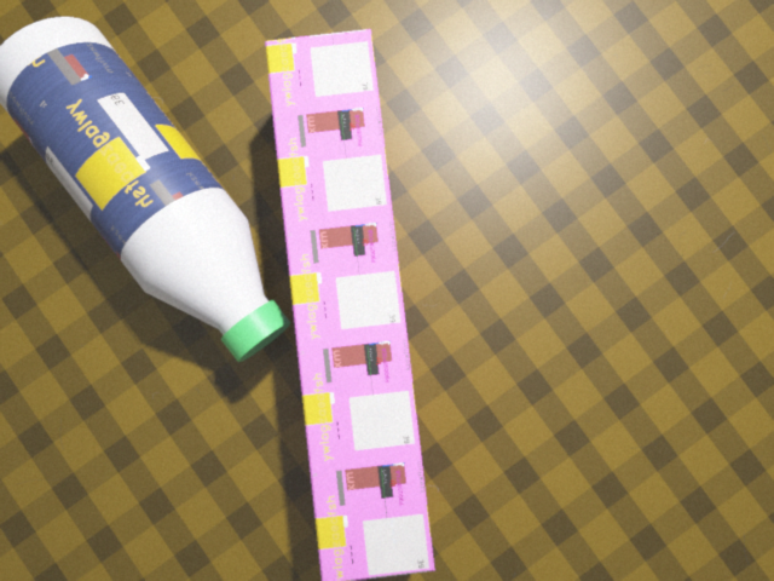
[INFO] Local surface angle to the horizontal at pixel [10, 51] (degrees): 11
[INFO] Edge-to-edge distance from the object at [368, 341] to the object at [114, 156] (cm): 0.7
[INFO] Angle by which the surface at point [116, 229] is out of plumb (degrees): 53
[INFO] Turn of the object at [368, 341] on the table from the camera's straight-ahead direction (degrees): 5
